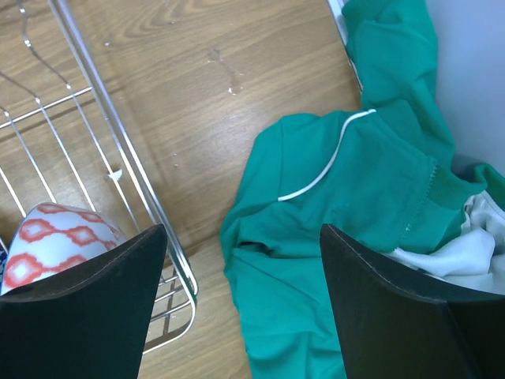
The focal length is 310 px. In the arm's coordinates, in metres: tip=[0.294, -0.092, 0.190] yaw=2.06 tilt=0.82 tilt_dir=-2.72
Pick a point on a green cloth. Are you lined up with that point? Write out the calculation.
Green cloth: pixel (390, 191)
Going straight down, the gripper lands at: (237, 203)
Gap right in the image ≈ 0.141 m
Gap up in the image ≈ 0.011 m
Image right, in the arm's axes = (cos(yaw), sin(yaw)) = (cos(2.06), sin(2.06)) = (-0.470, 0.883)
Image up, in the arm's axes = (-sin(yaw), cos(yaw)) = (-0.883, -0.470)
Move = gap right × image right + gap up × image up = 0.141 × (-0.470, 0.883) + 0.011 × (-0.883, -0.470) = (-0.076, 0.119) m
Target = tip + move = (0.294, -0.092) + (-0.076, 0.119) = (0.218, 0.027) m
Distance to move = √((-0.076)² + 0.119²) = 0.141 m
Lined up (within 0.02 m)? 0.141 ≥ 0.02, so no
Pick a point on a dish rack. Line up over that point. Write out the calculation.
Dish rack: pixel (67, 150)
Going straight down, the gripper lands at: (237, 203)
Gap right in the image ≈ -0.169 m
Gap up in the image ≈ 0.055 m
Image right, in the arm's axes = (cos(yaw), sin(yaw)) = (cos(2.06), sin(2.06)) = (-0.470, 0.883)
Image up, in the arm's axes = (-sin(yaw), cos(yaw)) = (-0.883, -0.470)
Move = gap right × image right + gap up × image up = -0.169 × (-0.470, 0.883) + 0.055 × (-0.883, -0.470) = (0.031, -0.175) m
Target = tip + move = (0.294, -0.092) + (0.031, -0.175) = (0.325, -0.267) m
Distance to move = √(0.031² + (-0.175)²) = 0.178 m
Lined up to begin with (within 0.02 m)? 0.178 ≥ 0.02, so no
